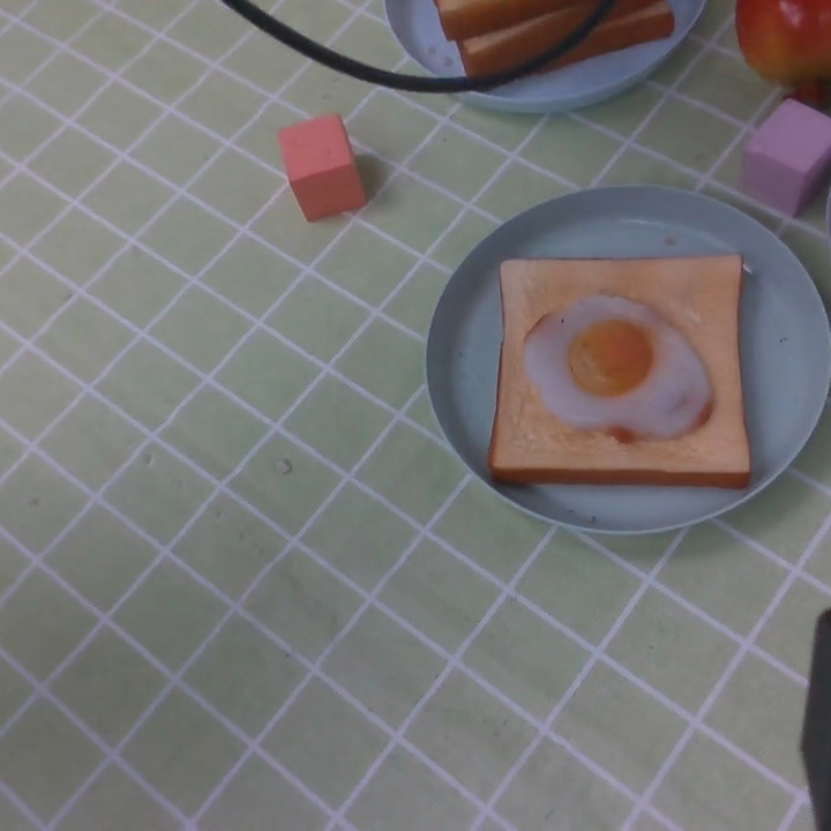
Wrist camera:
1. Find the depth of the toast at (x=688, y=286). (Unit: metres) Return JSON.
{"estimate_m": 0.503}
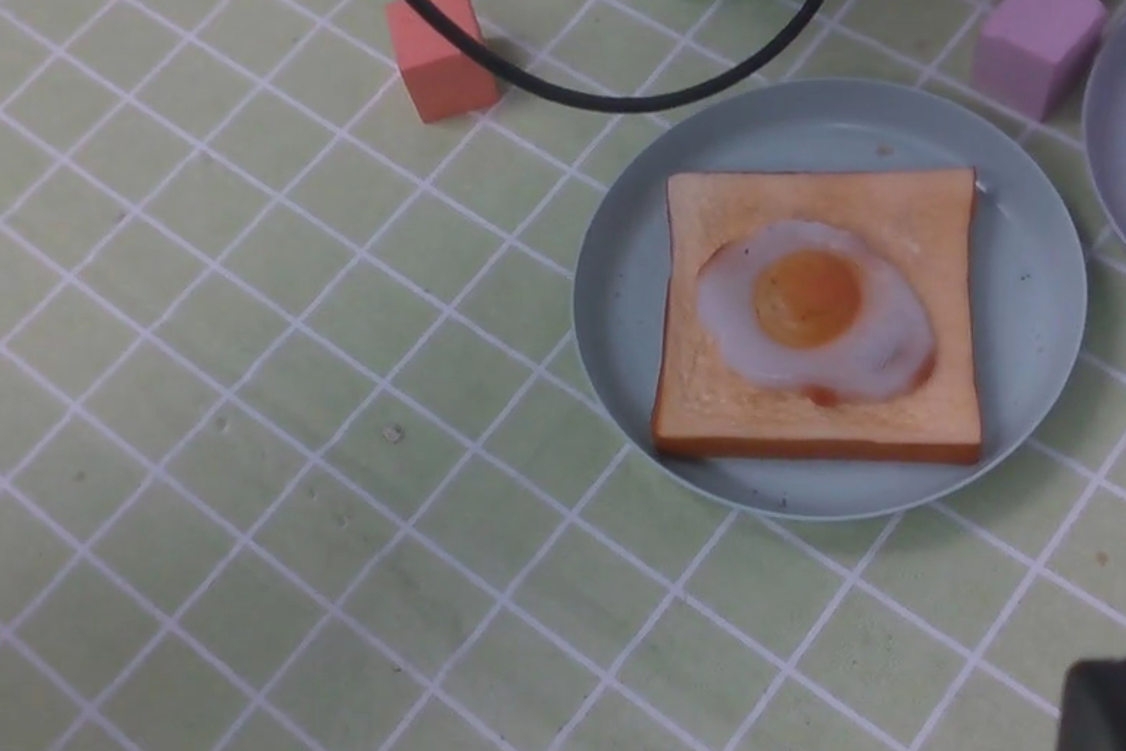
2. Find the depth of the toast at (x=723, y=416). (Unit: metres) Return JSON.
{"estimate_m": 0.472}
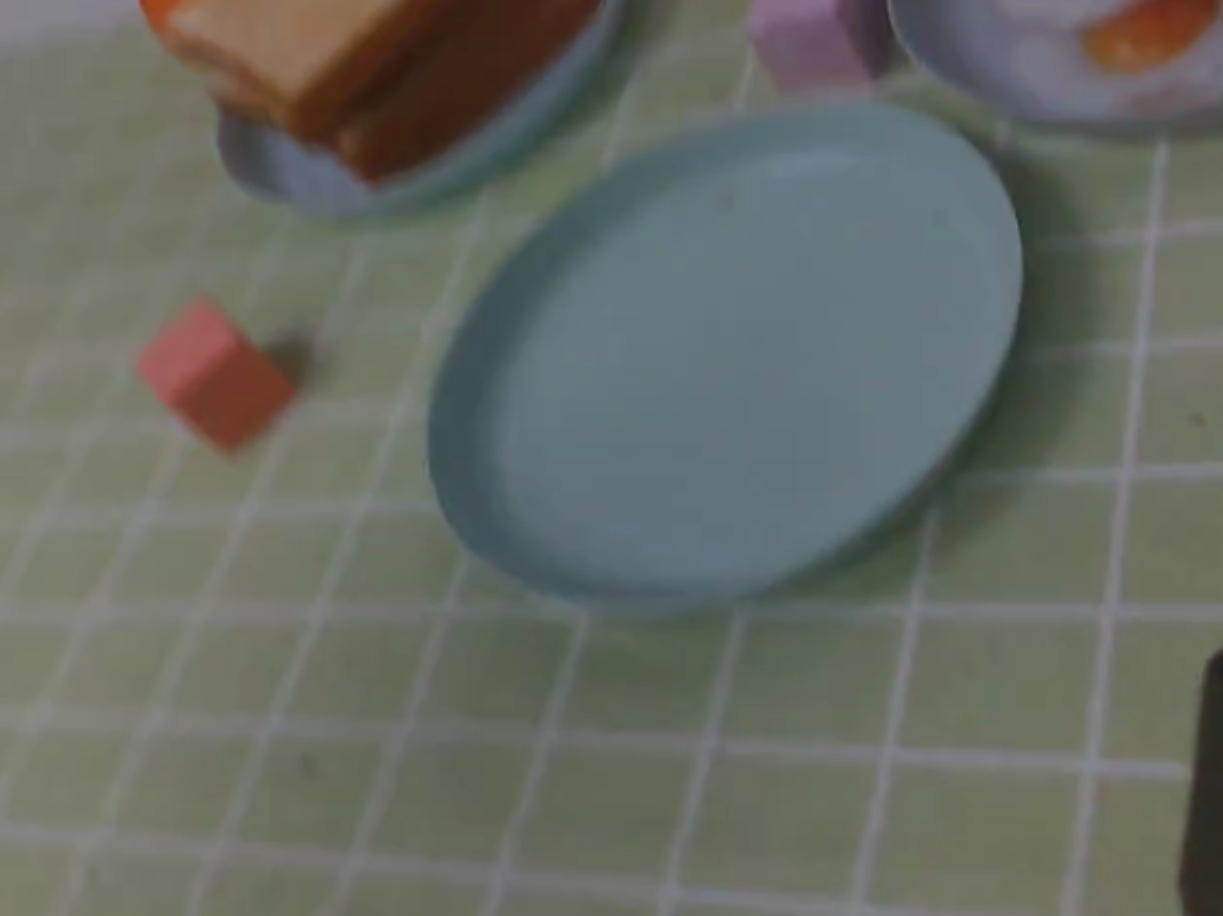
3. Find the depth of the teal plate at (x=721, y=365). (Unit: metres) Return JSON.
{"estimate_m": 0.527}
